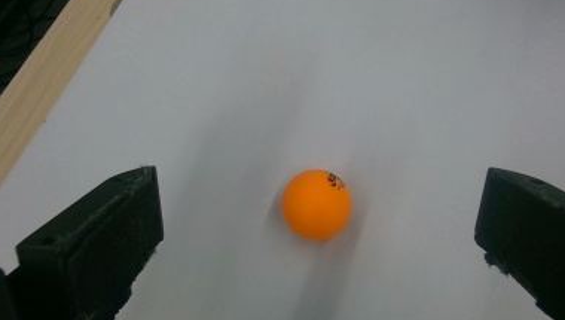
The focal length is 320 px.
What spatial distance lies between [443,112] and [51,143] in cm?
31.2

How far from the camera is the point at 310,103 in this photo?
240 millimetres

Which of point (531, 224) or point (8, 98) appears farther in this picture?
point (8, 98)

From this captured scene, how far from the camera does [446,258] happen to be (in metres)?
0.19

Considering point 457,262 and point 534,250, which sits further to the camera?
point 457,262

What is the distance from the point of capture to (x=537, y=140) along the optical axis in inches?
7.82

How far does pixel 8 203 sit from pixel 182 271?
166mm

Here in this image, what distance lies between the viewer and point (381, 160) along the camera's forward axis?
21.4 cm

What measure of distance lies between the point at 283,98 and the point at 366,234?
0.379 feet

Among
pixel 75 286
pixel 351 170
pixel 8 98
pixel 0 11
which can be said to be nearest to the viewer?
pixel 75 286

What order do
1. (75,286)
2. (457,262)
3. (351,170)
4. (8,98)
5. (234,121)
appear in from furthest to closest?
(8,98) > (234,121) > (351,170) > (457,262) > (75,286)

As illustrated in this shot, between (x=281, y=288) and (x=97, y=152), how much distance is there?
18.3 cm

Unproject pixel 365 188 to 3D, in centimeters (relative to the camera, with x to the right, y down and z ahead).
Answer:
(5.4, 1.8, 21.0)

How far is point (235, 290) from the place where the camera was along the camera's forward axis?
204 mm

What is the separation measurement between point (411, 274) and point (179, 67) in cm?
23.7

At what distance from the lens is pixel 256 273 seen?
0.674ft

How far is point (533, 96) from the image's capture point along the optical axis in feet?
0.69

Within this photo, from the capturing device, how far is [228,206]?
0.738 feet

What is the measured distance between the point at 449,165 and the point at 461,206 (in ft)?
0.09

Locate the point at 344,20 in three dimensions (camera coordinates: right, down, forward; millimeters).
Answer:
(50, -114, 260)

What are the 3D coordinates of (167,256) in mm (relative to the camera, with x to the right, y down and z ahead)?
(-78, 66, 221)

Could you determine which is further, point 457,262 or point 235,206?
point 235,206

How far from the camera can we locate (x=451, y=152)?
20.7 cm
